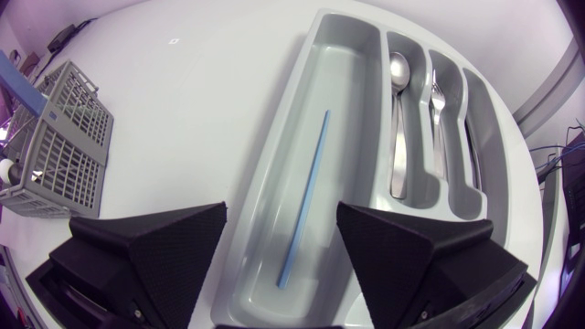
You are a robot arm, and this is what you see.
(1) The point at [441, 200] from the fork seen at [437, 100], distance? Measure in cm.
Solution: Straight line: 14.6 centimetres.
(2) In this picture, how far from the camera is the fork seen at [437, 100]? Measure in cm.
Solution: Maybe 20.6 centimetres.
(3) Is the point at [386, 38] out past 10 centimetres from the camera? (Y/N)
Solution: Y
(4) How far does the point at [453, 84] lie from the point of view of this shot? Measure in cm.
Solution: The camera is 20.1 centimetres from the point at [453, 84].
